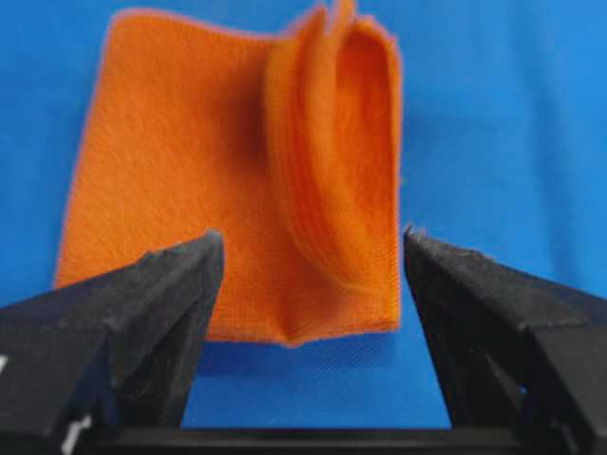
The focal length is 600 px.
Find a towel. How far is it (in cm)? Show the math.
Location: (237, 181)
Edges: (76, 170), (398, 173)
Size in the image = sqrt((398 - 76)^2 + (173 - 170)^2) = 322 px
Real size ≈ 14.4 cm
Depth = focal length * real size / size in the image = 600 * 14.4 / 322 = 26.8 cm
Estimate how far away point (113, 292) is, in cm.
9.6
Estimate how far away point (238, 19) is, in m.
0.308
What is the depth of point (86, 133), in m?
0.281
